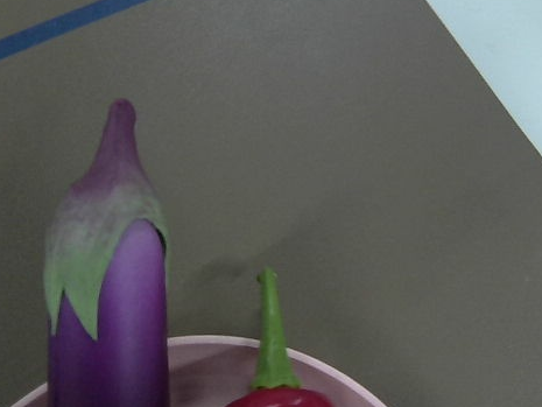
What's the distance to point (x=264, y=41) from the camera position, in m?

0.270 metres

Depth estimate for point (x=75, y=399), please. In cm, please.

16.0 centimetres

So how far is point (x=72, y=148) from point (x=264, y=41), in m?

0.104 metres

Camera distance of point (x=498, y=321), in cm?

23.4 centimetres

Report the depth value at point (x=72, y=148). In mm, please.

248 millimetres

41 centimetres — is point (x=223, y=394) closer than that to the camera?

yes

